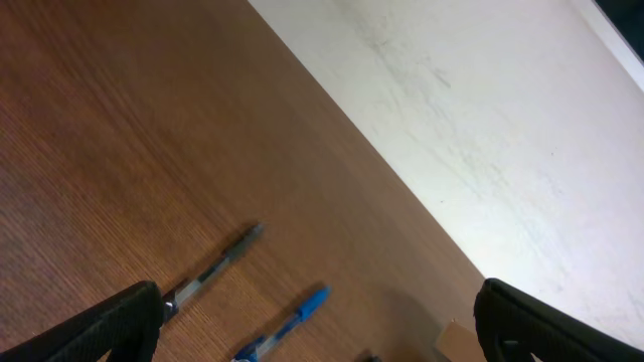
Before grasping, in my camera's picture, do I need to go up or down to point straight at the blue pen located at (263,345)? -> down
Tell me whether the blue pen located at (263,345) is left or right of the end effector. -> left
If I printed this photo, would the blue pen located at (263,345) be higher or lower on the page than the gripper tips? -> lower
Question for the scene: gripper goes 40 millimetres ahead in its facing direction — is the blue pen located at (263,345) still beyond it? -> yes
